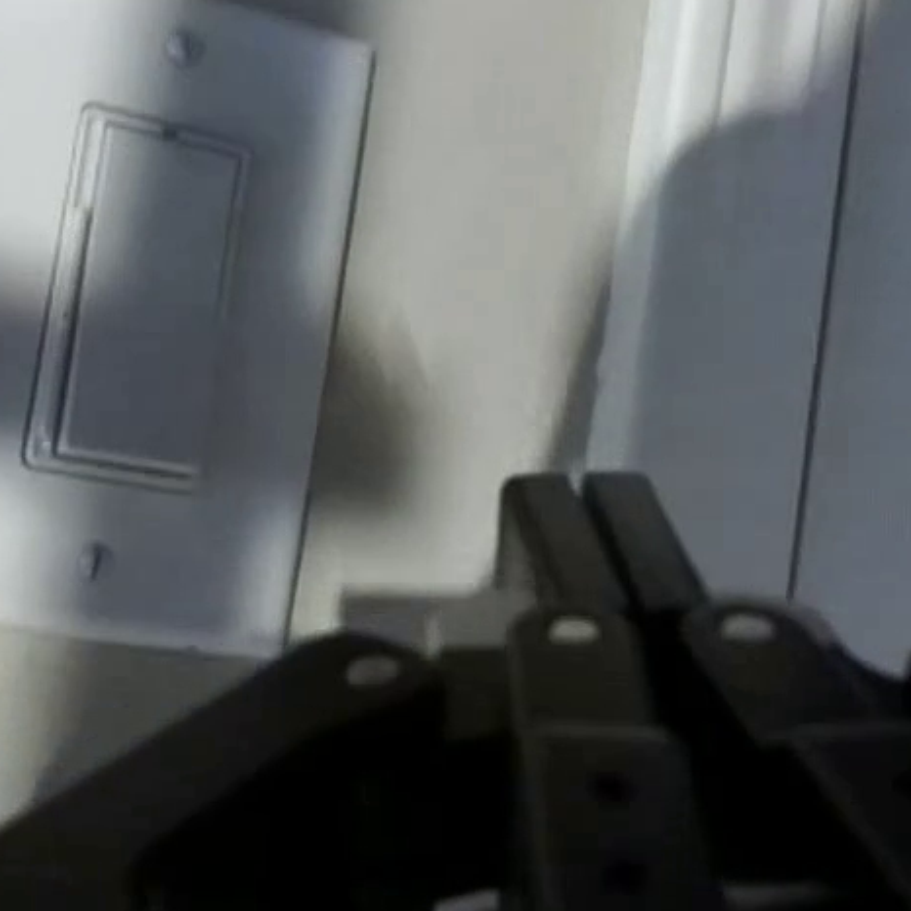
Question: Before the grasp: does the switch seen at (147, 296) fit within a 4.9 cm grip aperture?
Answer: Yep

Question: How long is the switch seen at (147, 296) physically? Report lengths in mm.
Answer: The object referred to as the switch seen at (147, 296) is roughly 67 mm long.

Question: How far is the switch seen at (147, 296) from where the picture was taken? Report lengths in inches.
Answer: Relative to the camera, the switch seen at (147, 296) sits at a depth of 10.5 in.

